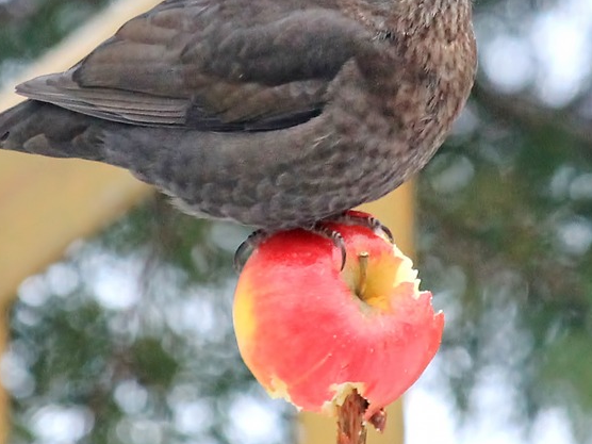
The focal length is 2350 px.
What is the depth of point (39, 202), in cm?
120.1
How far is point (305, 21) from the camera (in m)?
0.794
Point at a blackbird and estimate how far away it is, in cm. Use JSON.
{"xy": [265, 80], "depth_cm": 81.3}
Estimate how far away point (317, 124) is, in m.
0.804
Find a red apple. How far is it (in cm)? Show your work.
Position in the image: (333, 318)
Opposite edges: (234, 291), (437, 346)
Apparent span = √((437 − 234)² + (346 − 291)²) = 210 px
Physical span ≈ 6.9 cm
Distance = focal length × physical span ÷ apparent span = 2350 × 6.9 ÷ 210 = 77.2 cm
